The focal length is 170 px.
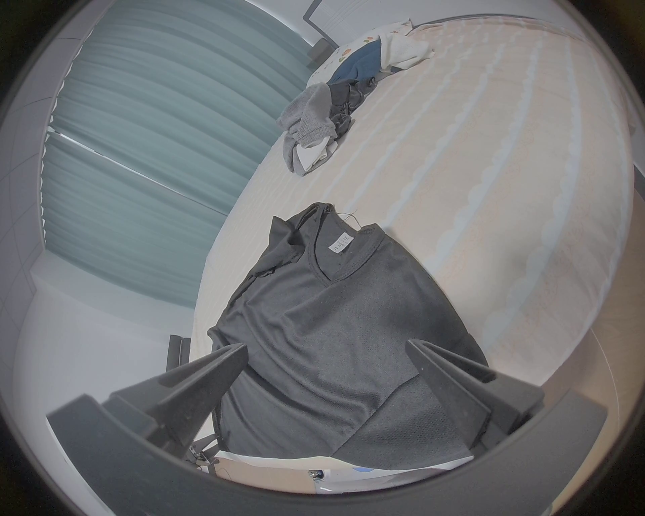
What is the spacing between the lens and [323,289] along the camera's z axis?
0.231 metres

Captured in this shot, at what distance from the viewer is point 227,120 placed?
107.0 cm

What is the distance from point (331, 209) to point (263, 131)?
1.458 metres

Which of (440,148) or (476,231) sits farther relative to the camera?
(440,148)

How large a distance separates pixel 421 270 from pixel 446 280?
0.96 inches

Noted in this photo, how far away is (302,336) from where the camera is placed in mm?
223

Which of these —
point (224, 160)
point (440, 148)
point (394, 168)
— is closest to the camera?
point (440, 148)

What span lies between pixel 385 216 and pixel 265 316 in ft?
0.871

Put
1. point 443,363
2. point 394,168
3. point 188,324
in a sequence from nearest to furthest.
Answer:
point 443,363
point 394,168
point 188,324

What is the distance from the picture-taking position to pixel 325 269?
0.242m

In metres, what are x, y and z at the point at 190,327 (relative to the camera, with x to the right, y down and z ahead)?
(-1.852, 0.967, 1.996)

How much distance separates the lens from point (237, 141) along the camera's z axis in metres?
1.203

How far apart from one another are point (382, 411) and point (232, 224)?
106.4 cm

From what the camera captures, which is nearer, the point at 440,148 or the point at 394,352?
the point at 394,352

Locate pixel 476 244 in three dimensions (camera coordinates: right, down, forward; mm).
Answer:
(133, -12, 120)

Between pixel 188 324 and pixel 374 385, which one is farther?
pixel 188 324

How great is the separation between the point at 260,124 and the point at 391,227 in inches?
62.01

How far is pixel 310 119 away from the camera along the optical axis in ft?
1.037

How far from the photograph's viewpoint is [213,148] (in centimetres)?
116.3

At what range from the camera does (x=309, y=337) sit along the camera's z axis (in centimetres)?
21.5

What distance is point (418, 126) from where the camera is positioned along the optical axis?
20.6 centimetres

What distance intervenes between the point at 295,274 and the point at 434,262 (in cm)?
21.0

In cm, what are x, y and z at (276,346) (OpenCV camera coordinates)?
(-7.3, 14.0, 25.5)
